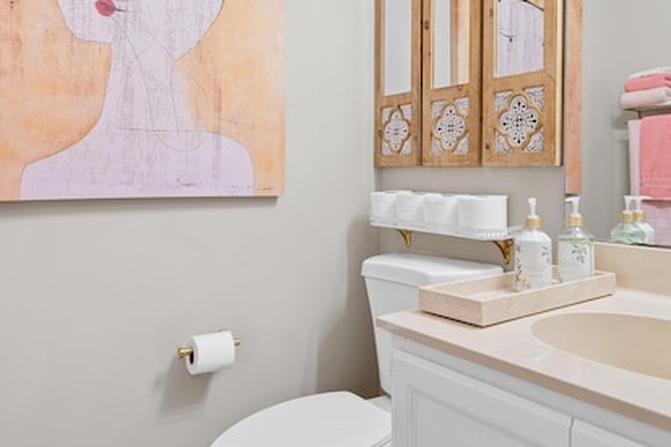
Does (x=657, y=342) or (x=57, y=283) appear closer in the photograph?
(x=657, y=342)

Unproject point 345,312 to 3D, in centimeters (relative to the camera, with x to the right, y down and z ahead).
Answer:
(4, 31, 193)

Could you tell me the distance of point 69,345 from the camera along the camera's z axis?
1503 millimetres

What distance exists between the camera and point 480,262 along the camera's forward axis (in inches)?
62.5

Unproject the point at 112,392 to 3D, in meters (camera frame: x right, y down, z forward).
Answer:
(-0.59, 0.45, 1.56)

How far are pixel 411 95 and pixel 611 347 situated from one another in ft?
3.39

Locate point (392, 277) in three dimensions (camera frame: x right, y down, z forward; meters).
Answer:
(0.18, 0.16, 1.62)

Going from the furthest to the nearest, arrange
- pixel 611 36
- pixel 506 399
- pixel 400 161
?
pixel 400 161 > pixel 611 36 > pixel 506 399

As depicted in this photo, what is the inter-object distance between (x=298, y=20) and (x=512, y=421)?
1.40 m

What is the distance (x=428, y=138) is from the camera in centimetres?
170

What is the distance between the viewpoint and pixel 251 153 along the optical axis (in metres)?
1.67

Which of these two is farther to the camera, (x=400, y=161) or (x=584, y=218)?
(x=400, y=161)

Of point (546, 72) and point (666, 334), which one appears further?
point (546, 72)

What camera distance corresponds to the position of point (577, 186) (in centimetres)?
131

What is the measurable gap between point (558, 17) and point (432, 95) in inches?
18.9

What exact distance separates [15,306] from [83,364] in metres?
0.23

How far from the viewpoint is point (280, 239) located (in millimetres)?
1779

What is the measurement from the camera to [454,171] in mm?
1662

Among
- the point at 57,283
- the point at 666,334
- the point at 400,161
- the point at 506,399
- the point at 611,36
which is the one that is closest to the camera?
the point at 506,399

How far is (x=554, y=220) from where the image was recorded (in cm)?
136

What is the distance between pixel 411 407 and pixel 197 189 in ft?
2.98

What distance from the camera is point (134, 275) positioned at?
157 centimetres

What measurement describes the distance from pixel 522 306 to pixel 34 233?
3.92 ft
